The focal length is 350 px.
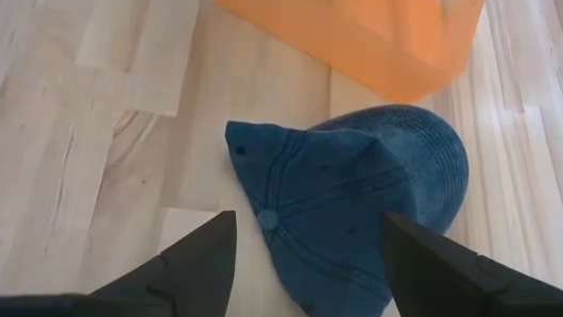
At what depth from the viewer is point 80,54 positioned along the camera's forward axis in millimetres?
311

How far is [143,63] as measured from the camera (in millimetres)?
320

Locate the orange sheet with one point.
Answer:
(368,21)

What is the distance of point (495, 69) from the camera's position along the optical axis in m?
0.41

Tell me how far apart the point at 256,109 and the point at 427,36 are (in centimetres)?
23.0

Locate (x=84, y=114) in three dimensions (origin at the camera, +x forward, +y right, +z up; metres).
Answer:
(0.291, -0.167, 0.037)

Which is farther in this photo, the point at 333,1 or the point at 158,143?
the point at 333,1

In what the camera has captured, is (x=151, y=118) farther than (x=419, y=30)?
No

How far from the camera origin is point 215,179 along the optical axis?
0.959ft

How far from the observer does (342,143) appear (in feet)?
0.83

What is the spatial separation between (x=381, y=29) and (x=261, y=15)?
141 mm

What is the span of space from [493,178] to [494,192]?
0.59 inches

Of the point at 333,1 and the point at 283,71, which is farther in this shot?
the point at 333,1

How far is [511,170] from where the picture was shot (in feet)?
1.18

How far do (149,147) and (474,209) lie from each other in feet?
1.01

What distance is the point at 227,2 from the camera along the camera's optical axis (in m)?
0.35

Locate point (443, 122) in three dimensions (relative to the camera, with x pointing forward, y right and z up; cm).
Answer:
(30.9, 14.5, 3.2)

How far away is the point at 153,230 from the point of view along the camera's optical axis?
268 mm
